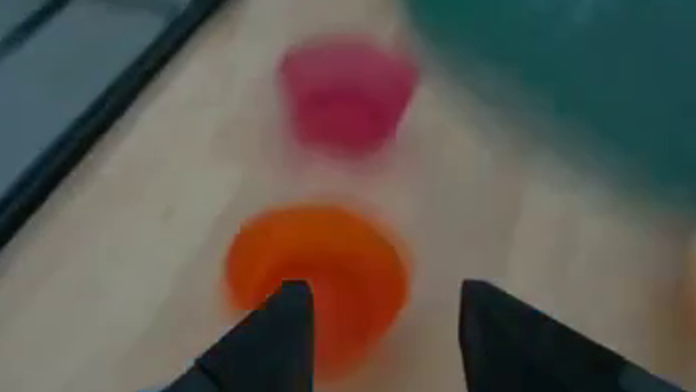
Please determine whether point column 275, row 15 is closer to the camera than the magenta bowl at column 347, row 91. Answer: no
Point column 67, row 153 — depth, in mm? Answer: 501 mm
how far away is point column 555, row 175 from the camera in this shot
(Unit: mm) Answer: 552 mm
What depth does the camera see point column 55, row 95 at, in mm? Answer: 1655 mm
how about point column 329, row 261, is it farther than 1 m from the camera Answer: no
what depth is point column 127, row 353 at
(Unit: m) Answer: 0.410 m
